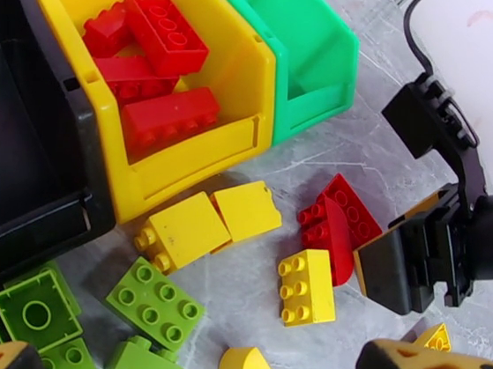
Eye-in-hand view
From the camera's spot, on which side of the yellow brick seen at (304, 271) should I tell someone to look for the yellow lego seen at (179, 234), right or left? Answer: left
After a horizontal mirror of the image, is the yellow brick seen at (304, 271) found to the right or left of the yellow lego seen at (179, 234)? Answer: left
